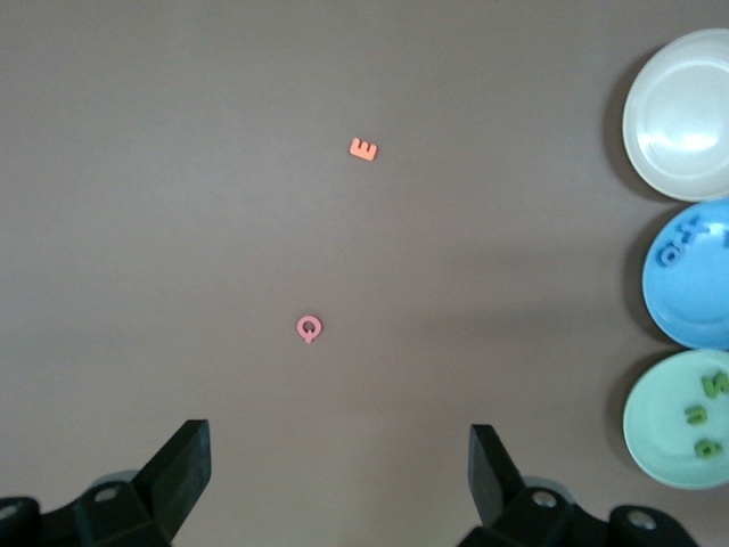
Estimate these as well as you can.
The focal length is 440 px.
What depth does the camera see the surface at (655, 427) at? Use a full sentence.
The photo places the surface at (655, 427) at a depth of 61.2 cm.

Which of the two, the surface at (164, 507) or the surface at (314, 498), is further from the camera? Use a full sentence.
Of the surface at (164, 507) and the surface at (314, 498), the more distant from the viewpoint is the surface at (314, 498).

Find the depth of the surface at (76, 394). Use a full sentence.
Looking through the camera, the surface at (76, 394) is about 64.8 cm away.

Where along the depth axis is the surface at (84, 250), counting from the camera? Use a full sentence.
The scene depth at the surface at (84, 250) is 61.3 cm.

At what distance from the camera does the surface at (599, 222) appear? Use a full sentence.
The surface at (599, 222) lies at roughly 58.0 cm from the camera.

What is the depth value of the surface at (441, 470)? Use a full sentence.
In this image, the depth of the surface at (441, 470) is roughly 64.4 cm.

